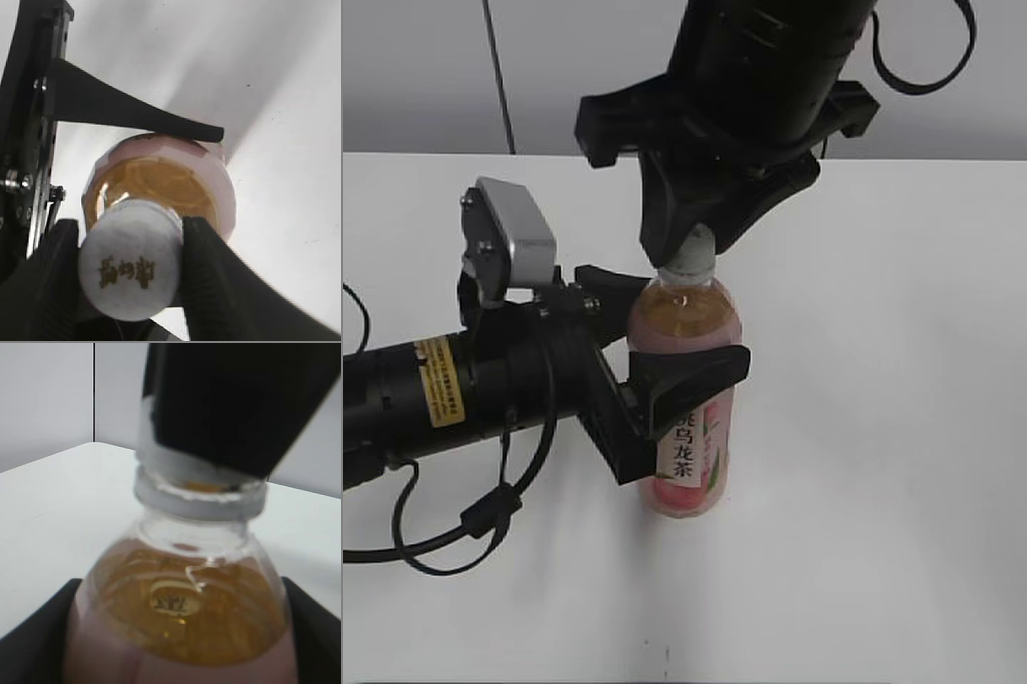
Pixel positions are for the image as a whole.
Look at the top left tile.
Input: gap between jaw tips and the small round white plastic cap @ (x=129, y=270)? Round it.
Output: 0.01 m
